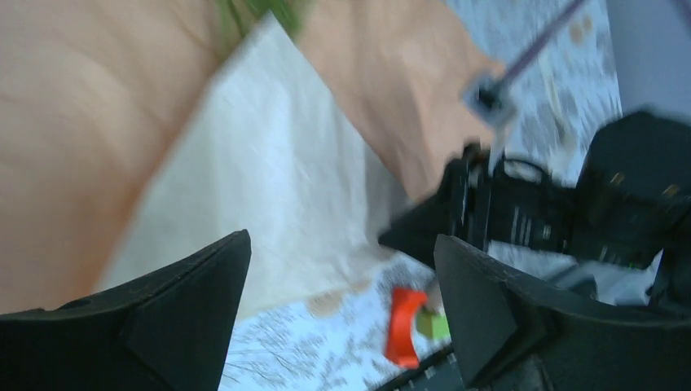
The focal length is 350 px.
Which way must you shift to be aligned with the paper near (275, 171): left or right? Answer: left
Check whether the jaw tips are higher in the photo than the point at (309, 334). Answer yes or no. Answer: yes
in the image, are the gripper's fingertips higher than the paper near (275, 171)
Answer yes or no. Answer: no
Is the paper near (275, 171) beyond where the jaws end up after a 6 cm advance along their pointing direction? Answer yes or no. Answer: yes
